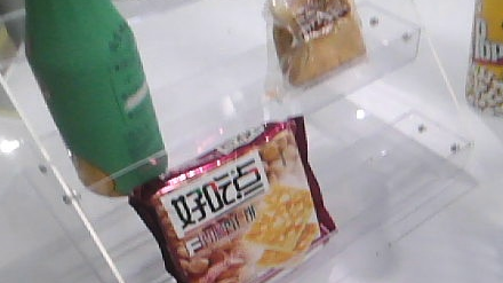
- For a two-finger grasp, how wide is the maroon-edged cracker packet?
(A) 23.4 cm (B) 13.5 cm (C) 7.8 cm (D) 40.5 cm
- B
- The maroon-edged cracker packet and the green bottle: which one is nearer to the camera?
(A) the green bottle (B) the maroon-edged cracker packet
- A
